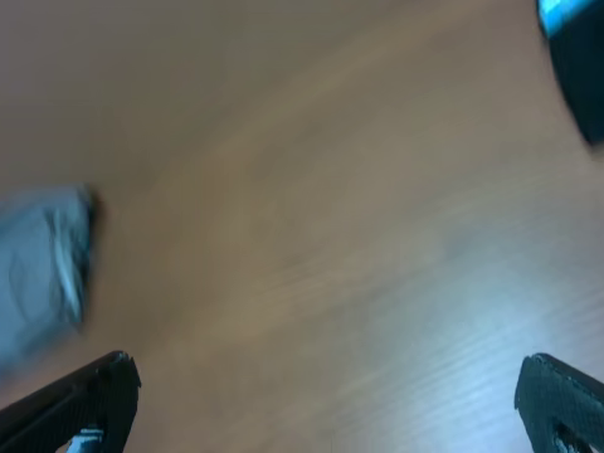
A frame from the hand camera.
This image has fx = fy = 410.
<question>Find which of the spot at pixel (535, 106) and the spot at pixel (61, 81) lies farther from the camera.</question>
<answer>The spot at pixel (61, 81).</answer>
<question>Say whether the spot at pixel (355, 225) sits closer to the lens than the spot at pixel (374, 81) does.</question>
<answer>Yes.</answer>
<question>What's the camera depth reading for the spot at pixel (542, 195)?</question>
<answer>41.2 cm.</answer>
<question>How far into the scene is the spot at pixel (322, 54), counting from the camera?</question>
<answer>70.9 cm.</answer>
<question>how far away is the spot at pixel (61, 81) from the spot at pixel (154, 369)</question>
<answer>47.3 cm.</answer>
